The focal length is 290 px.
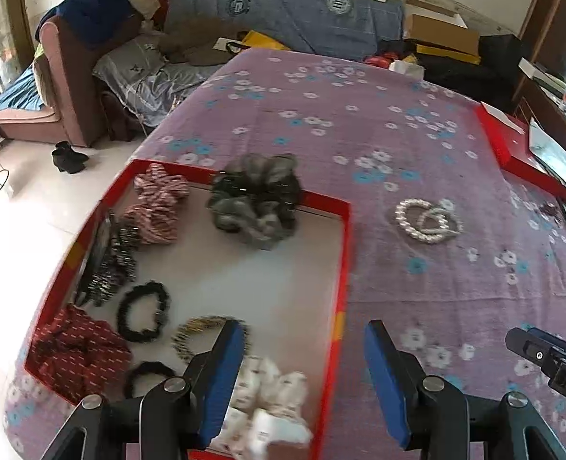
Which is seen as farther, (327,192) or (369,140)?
(369,140)

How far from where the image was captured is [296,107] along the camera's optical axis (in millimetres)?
474

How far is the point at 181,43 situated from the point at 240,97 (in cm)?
135.2

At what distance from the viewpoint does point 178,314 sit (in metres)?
0.241

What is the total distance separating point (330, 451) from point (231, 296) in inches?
6.30

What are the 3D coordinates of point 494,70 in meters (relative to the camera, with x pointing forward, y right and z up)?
(0.990, 0.992, 0.805)

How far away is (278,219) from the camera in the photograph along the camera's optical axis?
269 millimetres

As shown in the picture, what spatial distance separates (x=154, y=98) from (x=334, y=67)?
3.372 ft

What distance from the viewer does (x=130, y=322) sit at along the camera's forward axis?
229 millimetres

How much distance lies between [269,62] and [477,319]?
2.073 ft

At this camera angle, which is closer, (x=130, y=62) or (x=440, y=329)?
(x=440, y=329)

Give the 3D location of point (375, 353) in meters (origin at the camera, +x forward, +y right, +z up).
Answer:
(0.095, 0.033, -0.044)

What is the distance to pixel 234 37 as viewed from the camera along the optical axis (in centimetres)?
137.1

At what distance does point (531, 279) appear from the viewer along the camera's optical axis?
296 millimetres

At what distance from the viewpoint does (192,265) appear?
10.66 inches

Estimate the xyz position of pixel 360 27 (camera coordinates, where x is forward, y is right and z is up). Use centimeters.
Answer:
(126.2, 38.4, 109.5)

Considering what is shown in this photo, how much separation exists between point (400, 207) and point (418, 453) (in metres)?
0.279

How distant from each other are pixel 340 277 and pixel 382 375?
187mm

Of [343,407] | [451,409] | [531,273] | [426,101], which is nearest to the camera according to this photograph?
[451,409]

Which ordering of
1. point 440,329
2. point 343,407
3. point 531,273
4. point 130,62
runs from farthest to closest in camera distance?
point 130,62, point 531,273, point 440,329, point 343,407

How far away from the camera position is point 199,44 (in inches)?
55.05

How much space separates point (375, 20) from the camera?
1216 mm

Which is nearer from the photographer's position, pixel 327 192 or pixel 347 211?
pixel 347 211
